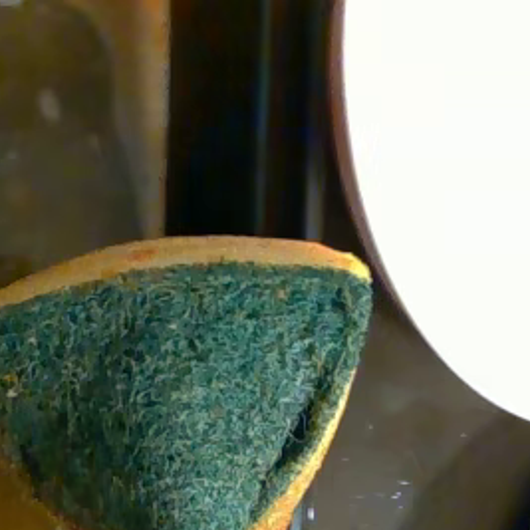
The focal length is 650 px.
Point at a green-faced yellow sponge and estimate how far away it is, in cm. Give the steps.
Location: (153, 366)
Opposite edges: (67, 521), (365, 324)
Size in pixels = √((365 − 67)² + (521 − 324)²) = 357 px
True size ≈ 4.8 cm
Distance = focal length × true size ÷ size in pixels = 650 × 4.8 ÷ 357 = 8.7 cm
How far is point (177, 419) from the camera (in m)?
0.08
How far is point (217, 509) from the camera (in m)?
0.08
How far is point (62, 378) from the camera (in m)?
0.09
